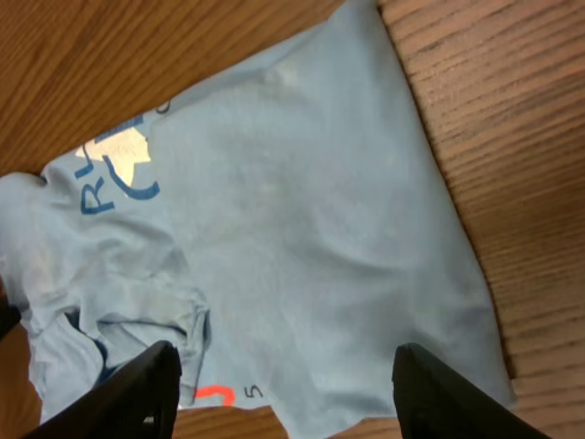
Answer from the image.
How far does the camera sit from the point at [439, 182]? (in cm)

19.8 centimeters or so.

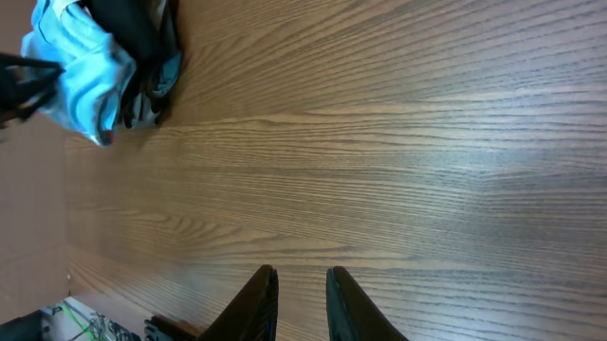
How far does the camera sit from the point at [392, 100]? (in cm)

33.0 centimeters or so.

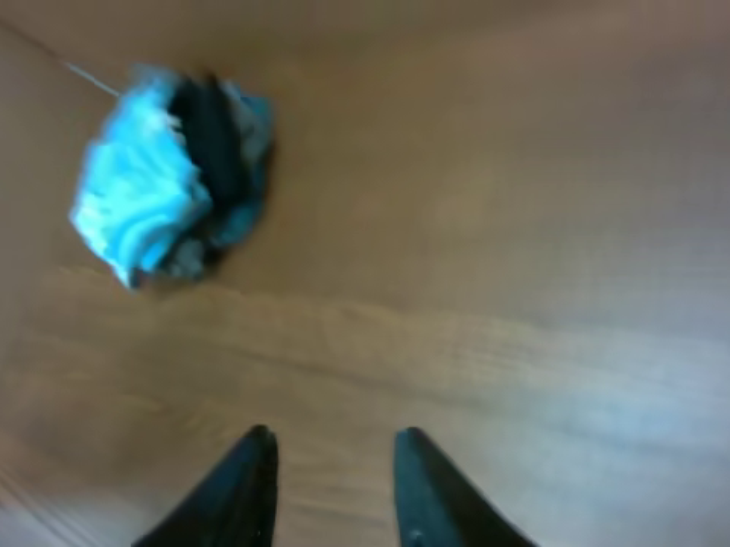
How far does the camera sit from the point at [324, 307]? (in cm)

55.6 centimeters or so.

